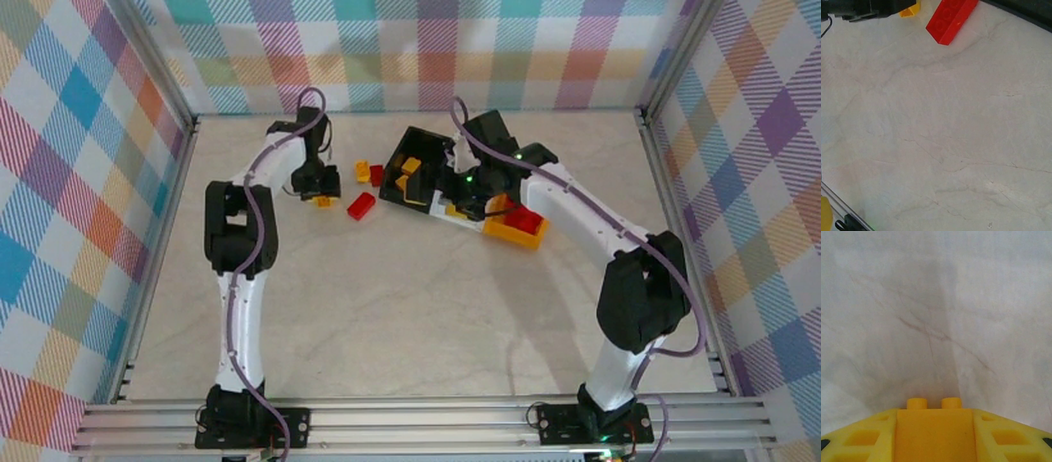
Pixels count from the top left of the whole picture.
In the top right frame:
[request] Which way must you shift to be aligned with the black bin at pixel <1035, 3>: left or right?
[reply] right
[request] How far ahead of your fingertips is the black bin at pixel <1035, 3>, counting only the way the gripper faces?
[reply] 14.1 centimetres
